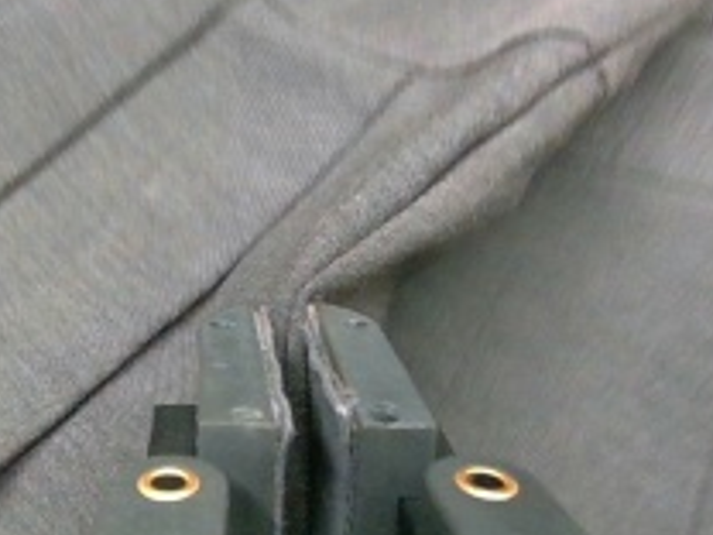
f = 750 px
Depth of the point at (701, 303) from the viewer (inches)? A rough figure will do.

7 in

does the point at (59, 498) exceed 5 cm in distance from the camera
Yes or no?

Yes

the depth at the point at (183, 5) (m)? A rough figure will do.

0.20 m

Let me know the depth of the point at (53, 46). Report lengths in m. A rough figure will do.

0.19 m

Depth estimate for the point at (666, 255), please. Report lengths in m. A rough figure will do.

0.19 m

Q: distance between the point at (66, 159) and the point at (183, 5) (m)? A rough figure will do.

0.06 m

